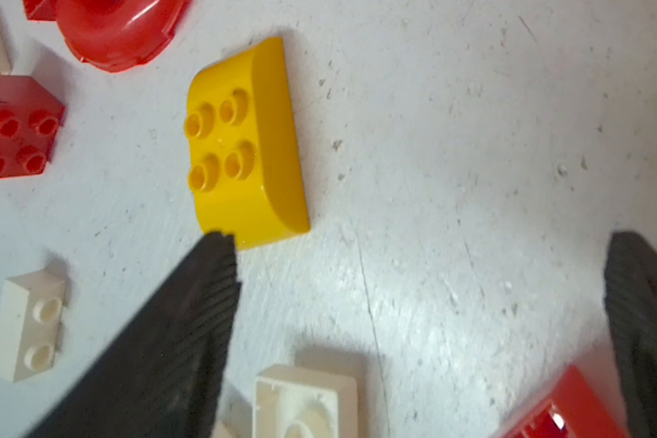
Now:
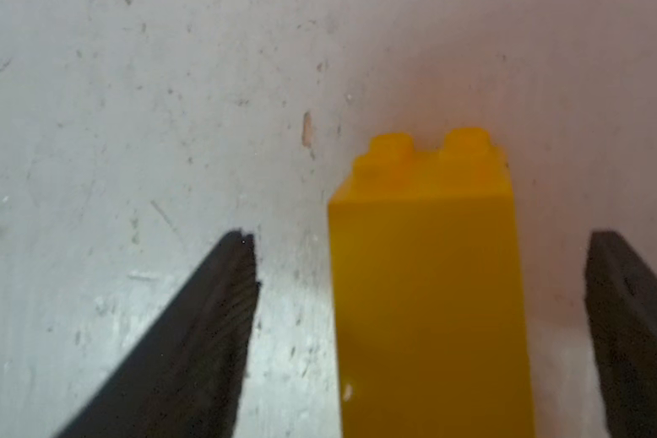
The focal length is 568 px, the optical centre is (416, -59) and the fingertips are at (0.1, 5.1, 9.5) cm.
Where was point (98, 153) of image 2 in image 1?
out of view
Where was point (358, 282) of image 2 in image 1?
out of view
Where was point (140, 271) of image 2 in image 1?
[504, 68]
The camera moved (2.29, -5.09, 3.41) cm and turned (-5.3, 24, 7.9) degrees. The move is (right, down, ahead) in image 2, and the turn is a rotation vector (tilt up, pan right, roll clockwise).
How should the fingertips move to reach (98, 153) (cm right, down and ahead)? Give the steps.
In image 1: out of view, so can't triangulate
Depth by eye: about 13.5 cm
Right of the camera: about -7.5 cm
Down from the camera: about 4.7 cm
From the fingertips = (right, down, depth) - fingertips = (-7.5, 4.7, 13.5) - (0.1, 5.1, 9.5) = (-7.6, -0.4, 4.0) cm
Between the fingers? no
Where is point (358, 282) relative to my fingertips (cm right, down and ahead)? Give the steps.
In image 1: out of view, so can't triangulate
Depth by eye: about 10.2 cm
Right of the camera: about -1.0 cm
Down from the camera: about 5.7 cm
From the fingertips = (right, down, depth) - fingertips = (-1.0, 5.7, 10.2) - (0.1, 5.1, 9.5) = (-1.1, 0.6, 0.7) cm
Between the fingers? yes
